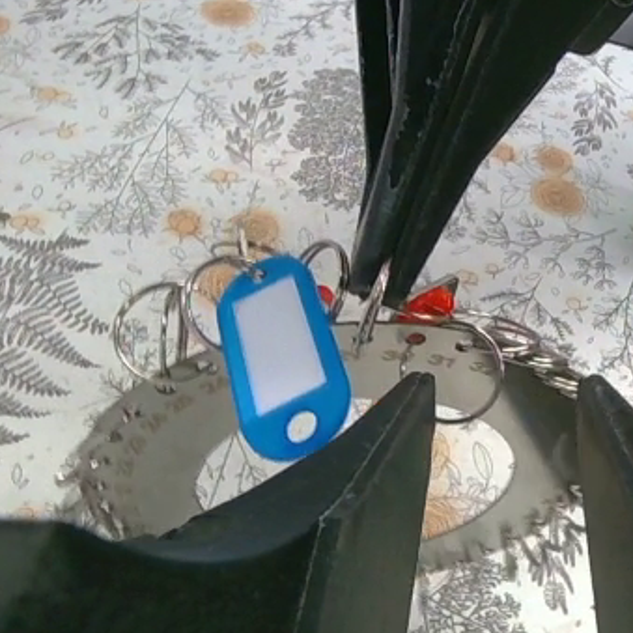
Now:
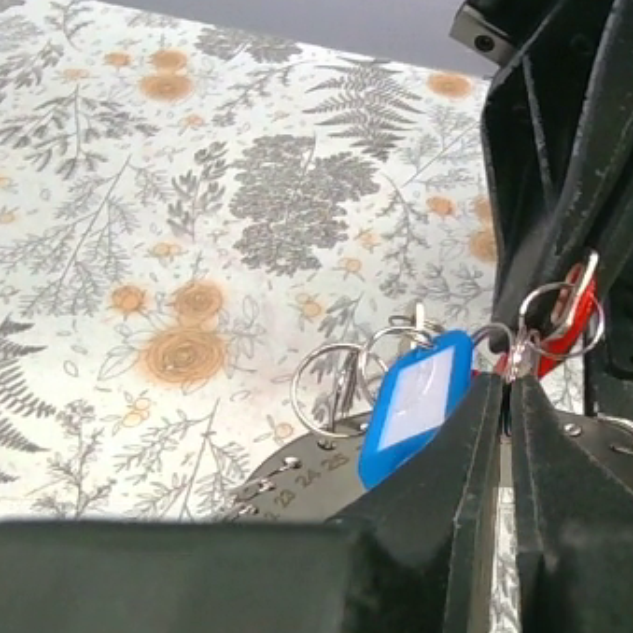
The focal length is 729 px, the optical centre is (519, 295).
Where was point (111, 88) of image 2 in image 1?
[172, 10]
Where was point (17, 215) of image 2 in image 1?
[76, 131]
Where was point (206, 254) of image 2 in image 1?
[263, 183]
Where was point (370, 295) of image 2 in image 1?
hidden
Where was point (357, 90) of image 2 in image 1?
hidden
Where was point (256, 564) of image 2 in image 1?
on the gripper
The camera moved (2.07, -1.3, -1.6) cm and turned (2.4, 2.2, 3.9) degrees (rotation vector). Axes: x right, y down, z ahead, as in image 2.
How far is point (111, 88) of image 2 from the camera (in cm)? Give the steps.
Match in image 1: (172, 10)
Lens distortion: small
Without the rotation = (172, 10) rotated by (-2.4, -2.2, -3.9) degrees = (125, 65)
Parallax in y = 65 - 88 = -23 px
Pixels from centre = 65 - 295 = -230 px
Depth = (focal length × move down - pixels from centre × move ahead) / parallax = (729 × (-1.3) - (-230) × (-1.6)) / (-23) = (-947.7 - 368) / (-23) = -1315.7 / (-23) = 57.2 cm
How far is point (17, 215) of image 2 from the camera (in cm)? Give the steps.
Match in image 1: (76, 131)
Lens distortion: too large to triangulate
Depth by eye ≈ 45.8 cm
